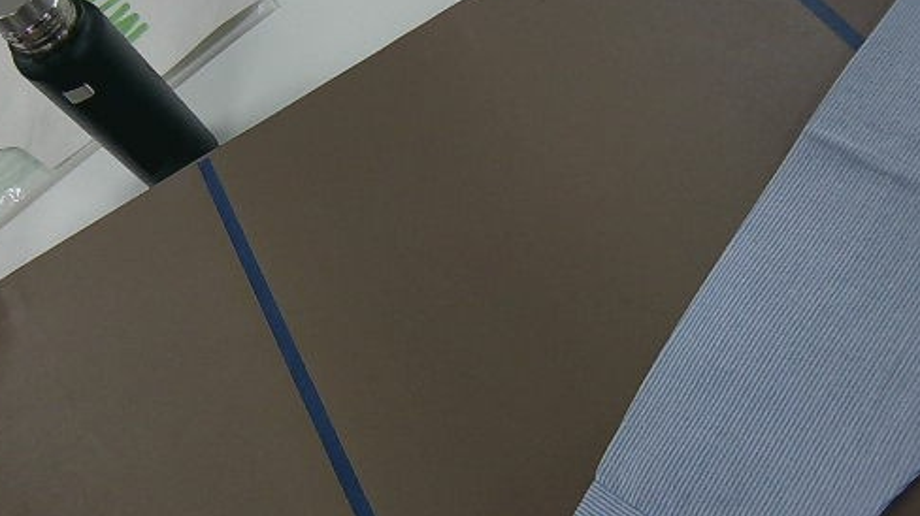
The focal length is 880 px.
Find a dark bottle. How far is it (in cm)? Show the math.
Pixel: (66, 48)
Opposite edges: (59, 105), (125, 39)
Size in pixels = sqrt((125 - 59)^2 + (105 - 39)^2) = 93 px
Real size ≈ 6.8 cm
Depth = focal length * real size / size in pixels = 880 * 6.8 / 93 = 64.3 cm
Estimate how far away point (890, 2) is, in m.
0.551
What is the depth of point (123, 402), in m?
0.563
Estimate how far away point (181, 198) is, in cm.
62.2
